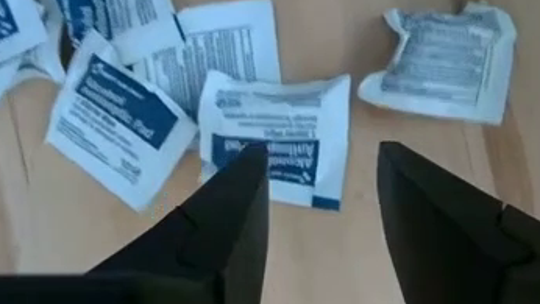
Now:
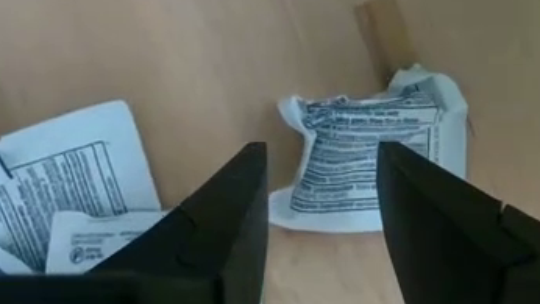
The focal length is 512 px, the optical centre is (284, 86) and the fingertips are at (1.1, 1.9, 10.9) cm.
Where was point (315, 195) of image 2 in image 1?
[400, 81]
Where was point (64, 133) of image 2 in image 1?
[222, 16]
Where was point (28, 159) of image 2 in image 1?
[195, 30]
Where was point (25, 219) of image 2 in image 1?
[183, 75]
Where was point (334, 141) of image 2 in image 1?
[421, 42]
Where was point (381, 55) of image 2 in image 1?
out of view
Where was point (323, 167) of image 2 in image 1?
[410, 60]
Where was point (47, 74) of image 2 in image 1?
out of view
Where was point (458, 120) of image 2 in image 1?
[508, 44]
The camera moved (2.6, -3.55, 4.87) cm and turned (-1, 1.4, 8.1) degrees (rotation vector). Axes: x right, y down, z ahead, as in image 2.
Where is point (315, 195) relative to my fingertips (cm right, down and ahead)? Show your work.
Same point in image 1: (400, 81)
Lens distortion: small
Without the rotation = (400, 81) rotated by (1, -1.4, -8.1) degrees = (385, 57)
Parallax in y = 57 - 195 = -138 px
Pixels from centre = 57 - 86 = -29 px
Depth = (focal length · move down - pixels from centre · move ahead) / parallax = (512 · (-3.55) - (-29) · 4.87) / (-138) = (-1817.6 - (-141.23)) / (-138) = -1676.37 / (-138) = 12.1 cm
Right of the camera = (x - centre x) · depth / focal length = (315 - 284) · 12.1 / 512 = 0.7 cm
Down from the camera = (y - centre y) · depth / focal length = (195 - 86) · 12.1 / 512 = 2.6 cm
From the fingertips = (right, down, depth) - fingertips = (0.7, 2.6, 12.1) - (1.1, 1.9, 10.9) = (-0.4, 0.7, 1.2) cm
Would the fingertips close on that exact spot? maybe
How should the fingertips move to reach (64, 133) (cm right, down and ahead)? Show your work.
Same point in image 1: (222, 16)
Lens distortion: small
Without the rotation = (222, 16) rotated by (1, -1.4, -8.1) degrees = (199, 17)
Parallax in x = 199 - 64 = 135 px
Pixels from centre = 199 - 284 = -85 px
Depth = (focal length · move right - pixels from centre · move ahead) / parallax = (512 · 2.6 - (-85) · 4.87) / 135 = (1331.2 - (-413.95)) / 135 = 1745.15 / 135 = 12.9 cm
Right of the camera = (x - centre x) · depth / focal length = (64 - 284) · 12.9 / 512 = -5.5 cm
Down from the camera = (y - centre y) · depth / focal length = (133 - 86) · 12.9 / 512 = 1.2 cm
From the fingertips = (right, down, depth) - fingertips = (-5.5, 1.2, 12.9) - (1.1, 1.9, 10.9) = (-6.6, -0.7, 2.0) cm
Would the fingertips close on that exact spot? no
